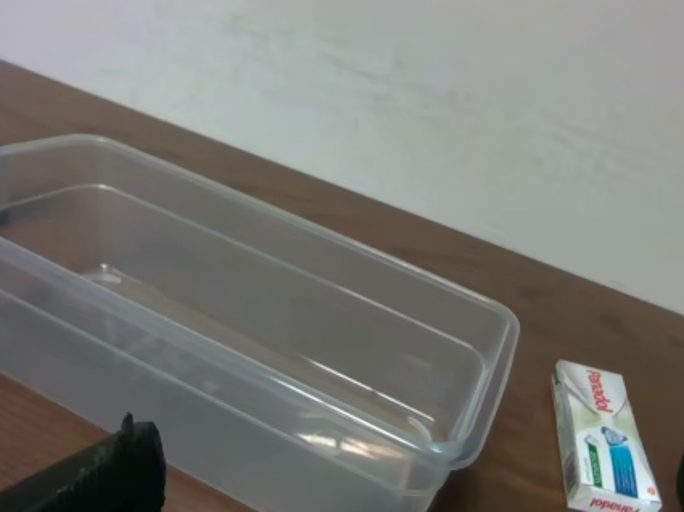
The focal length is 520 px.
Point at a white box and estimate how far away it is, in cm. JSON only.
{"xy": [605, 441], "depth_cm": 33.4}
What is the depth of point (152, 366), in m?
0.240
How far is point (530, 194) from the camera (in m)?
0.573
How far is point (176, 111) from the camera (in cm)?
65.0
